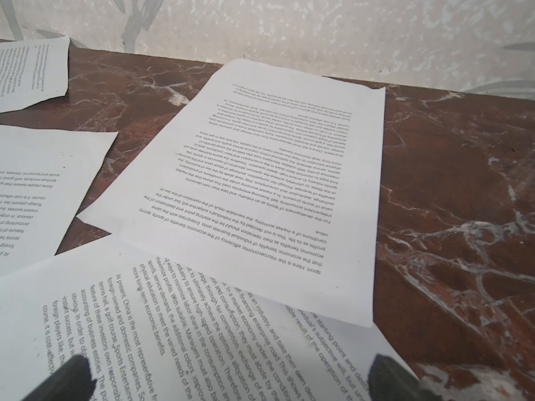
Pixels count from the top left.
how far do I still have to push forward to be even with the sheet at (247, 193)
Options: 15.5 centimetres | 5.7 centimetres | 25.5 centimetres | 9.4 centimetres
15.5 centimetres
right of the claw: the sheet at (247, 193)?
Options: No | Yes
Yes
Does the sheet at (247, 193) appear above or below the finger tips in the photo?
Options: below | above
above
